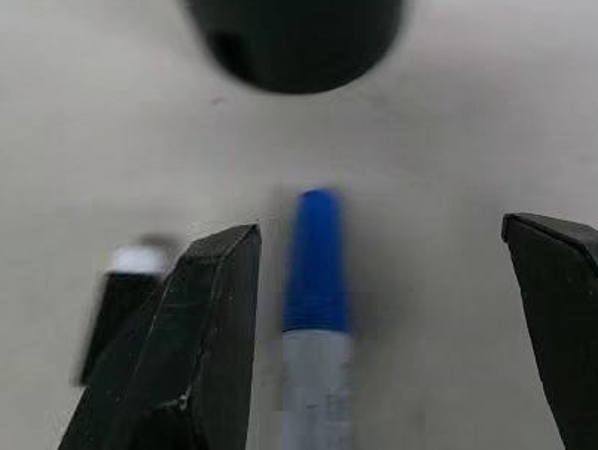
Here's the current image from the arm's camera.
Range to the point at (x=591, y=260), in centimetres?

7.5

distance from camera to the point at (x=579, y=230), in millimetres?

85

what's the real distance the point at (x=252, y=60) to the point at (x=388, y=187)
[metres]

0.048

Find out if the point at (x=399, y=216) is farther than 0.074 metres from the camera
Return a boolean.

True

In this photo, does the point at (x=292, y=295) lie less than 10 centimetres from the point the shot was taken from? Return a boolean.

False

